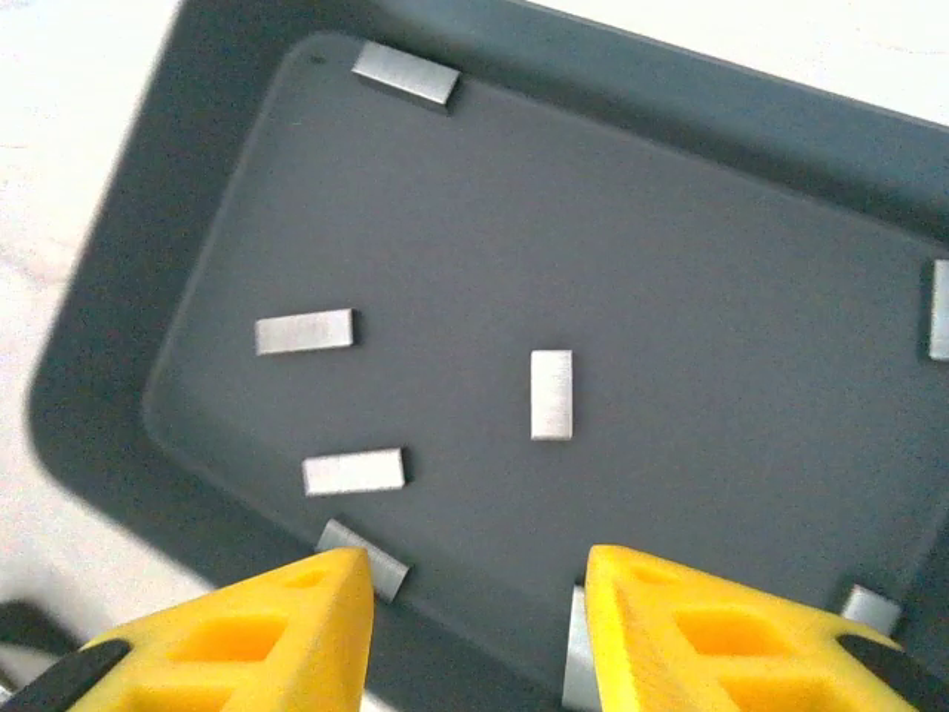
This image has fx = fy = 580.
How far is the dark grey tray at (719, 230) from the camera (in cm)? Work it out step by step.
Actual span: about 27.0 cm
Edges: (48, 353), (926, 357)
Span in pixels = sqrt((926 - 48)^2 + (357 - 353)^2) = 878 px
Depth = focal length * actual span / span in pixels = 580 * 27.0 / 878 = 17.8 cm
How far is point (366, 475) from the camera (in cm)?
19.4
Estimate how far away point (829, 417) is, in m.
0.17
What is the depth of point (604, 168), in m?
0.18
